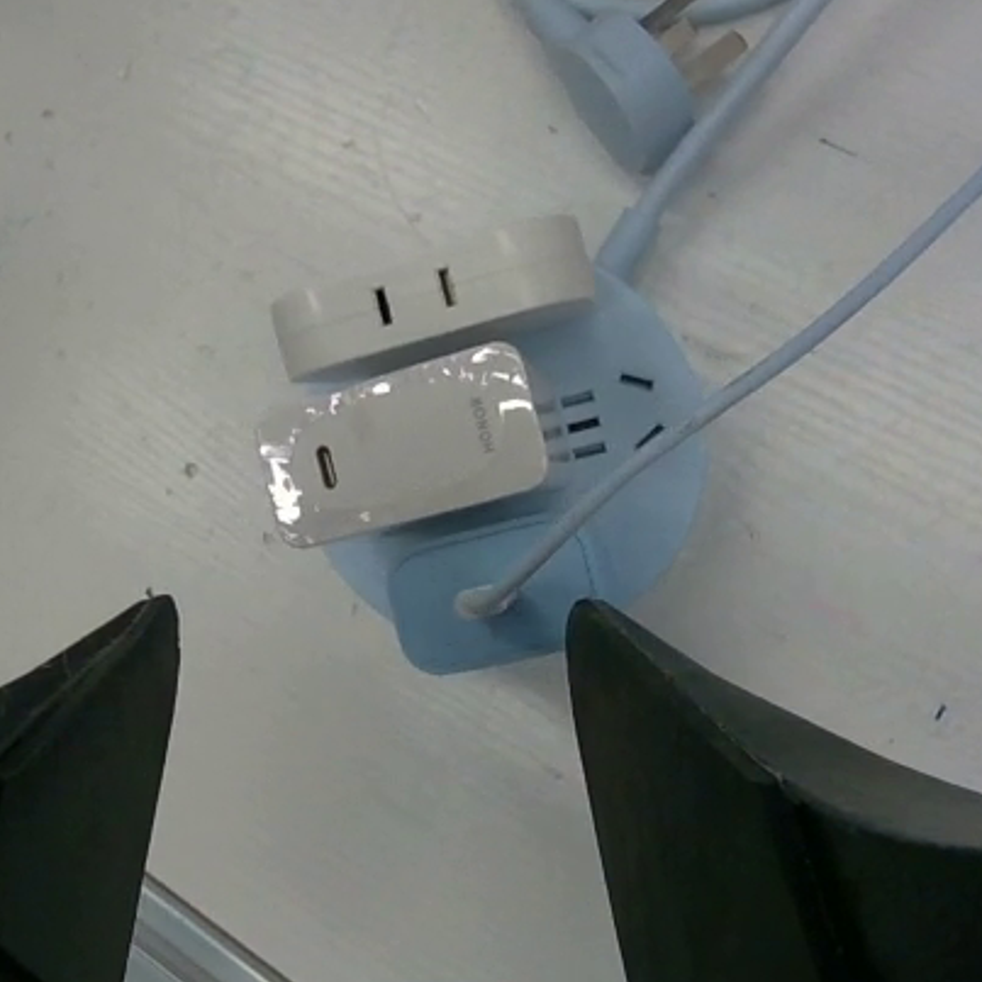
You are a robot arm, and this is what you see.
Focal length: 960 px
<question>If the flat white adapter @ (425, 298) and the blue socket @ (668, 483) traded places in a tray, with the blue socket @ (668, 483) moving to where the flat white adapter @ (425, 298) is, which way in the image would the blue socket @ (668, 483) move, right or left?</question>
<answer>left</answer>
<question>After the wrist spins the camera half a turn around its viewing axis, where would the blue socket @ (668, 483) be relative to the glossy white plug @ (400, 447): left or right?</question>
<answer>left</answer>
